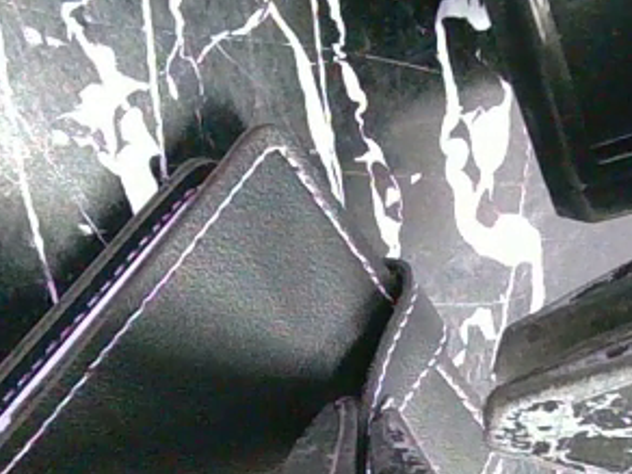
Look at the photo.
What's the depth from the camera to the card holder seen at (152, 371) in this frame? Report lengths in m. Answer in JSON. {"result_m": 0.126}
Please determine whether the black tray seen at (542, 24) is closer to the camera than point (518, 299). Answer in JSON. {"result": true}
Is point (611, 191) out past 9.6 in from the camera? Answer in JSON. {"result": false}
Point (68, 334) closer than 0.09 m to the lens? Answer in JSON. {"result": false}
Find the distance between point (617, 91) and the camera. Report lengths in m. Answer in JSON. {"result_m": 0.143}
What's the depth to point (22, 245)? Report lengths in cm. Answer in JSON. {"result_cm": 12.3}
